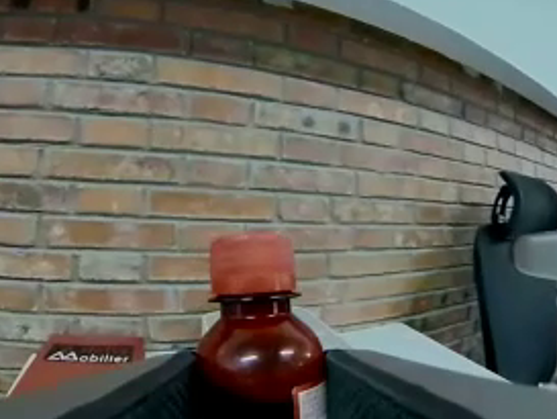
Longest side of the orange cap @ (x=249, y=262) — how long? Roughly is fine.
It comes to about 3cm.

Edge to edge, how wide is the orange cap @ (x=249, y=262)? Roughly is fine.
About 2cm.

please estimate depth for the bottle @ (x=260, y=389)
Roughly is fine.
The depth is 8cm.

